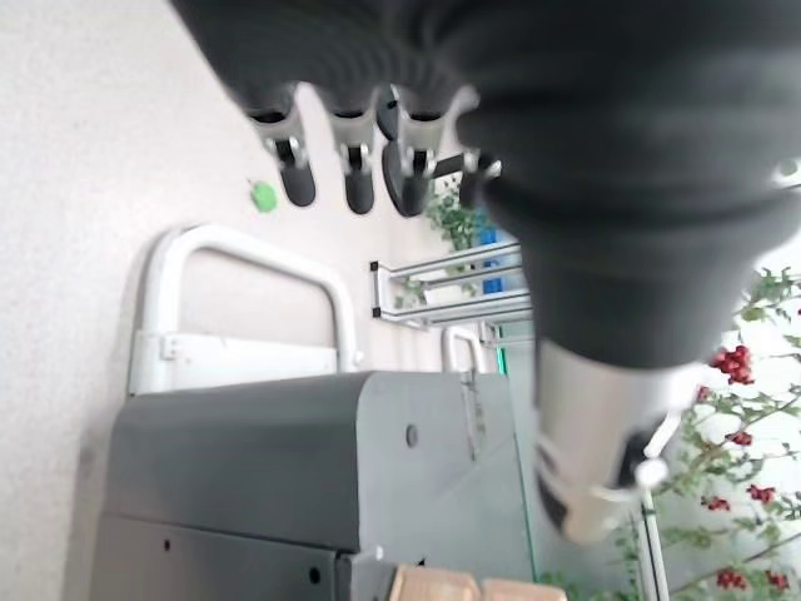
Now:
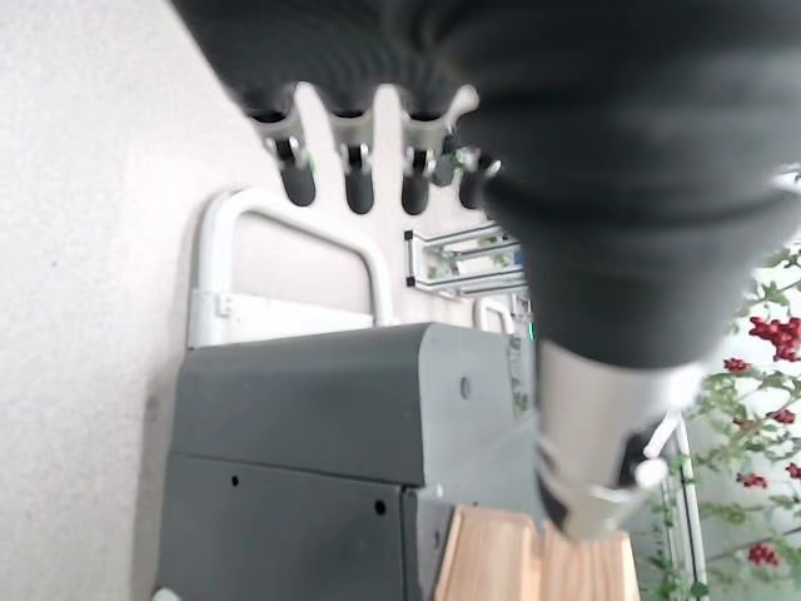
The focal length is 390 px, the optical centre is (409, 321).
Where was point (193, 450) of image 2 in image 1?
[125, 508]
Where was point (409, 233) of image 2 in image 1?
[375, 264]
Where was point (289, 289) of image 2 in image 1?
[246, 326]
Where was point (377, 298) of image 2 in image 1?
[340, 331]
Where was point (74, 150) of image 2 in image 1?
[11, 191]
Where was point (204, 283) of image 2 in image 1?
[149, 325]
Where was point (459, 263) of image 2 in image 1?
[427, 292]
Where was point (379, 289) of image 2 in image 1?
[343, 322]
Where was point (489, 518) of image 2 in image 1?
[431, 580]
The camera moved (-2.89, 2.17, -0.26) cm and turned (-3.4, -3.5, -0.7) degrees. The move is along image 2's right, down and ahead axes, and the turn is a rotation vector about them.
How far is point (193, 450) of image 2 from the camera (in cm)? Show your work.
Match in image 1: (125, 508)
Lens distortion: small
With the camera's turn undone = (125, 508) rotated by (3.4, 3.5, 0.7) degrees = (164, 470)
Parallax in x = 164 − 193 = -29 px
Pixels from centre = 164 − 409 = -245 px
Depth = (focal length × move right − pixels from centre × move ahead) / parallax = (390 × (-2.89) − (-245) × (-0.26)) / (-29) = (-1127.1 − 63.7) / (-29) = -1190.8 / (-29) = 41.1 cm
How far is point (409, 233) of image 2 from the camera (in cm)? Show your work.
Match in image 1: (375, 264)
Lens distortion: small
With the camera's turn undone = (375, 264) rotated by (3.4, 3.5, 0.7) degrees = (400, 240)
Parallax in x = 400 − 409 = -9 px, too small to triangulate
Estimated depth ≈ 115.4 cm
